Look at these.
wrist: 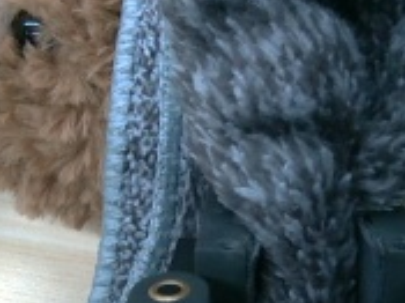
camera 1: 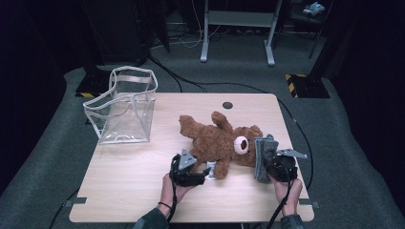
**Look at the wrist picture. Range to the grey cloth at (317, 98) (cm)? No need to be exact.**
7

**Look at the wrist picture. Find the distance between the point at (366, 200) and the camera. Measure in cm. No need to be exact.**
8

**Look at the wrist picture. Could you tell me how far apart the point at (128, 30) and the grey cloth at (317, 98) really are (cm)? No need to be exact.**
4

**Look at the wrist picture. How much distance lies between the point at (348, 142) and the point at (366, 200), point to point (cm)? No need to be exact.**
1

